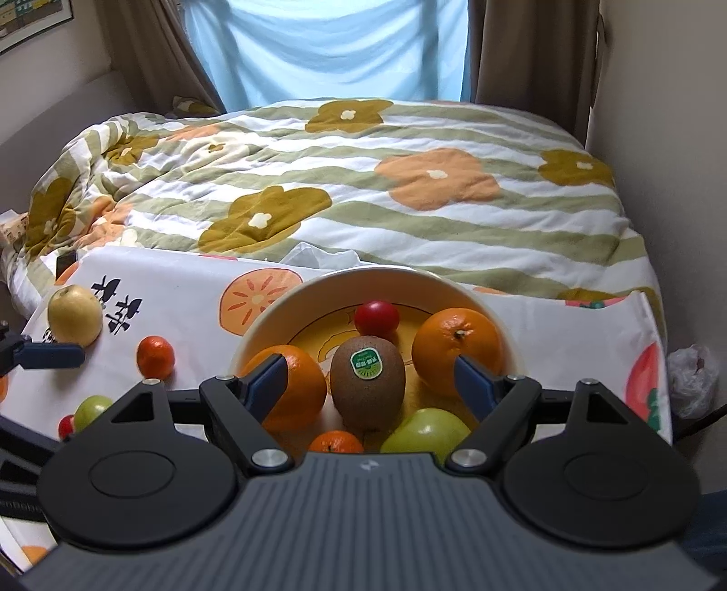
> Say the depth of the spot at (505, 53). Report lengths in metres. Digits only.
0.978
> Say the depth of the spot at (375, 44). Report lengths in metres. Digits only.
1.191
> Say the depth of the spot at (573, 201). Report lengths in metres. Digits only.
0.642
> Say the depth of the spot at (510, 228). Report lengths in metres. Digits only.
0.623
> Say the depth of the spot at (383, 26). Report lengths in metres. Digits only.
1.127
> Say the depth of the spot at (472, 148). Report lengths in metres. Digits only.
0.832
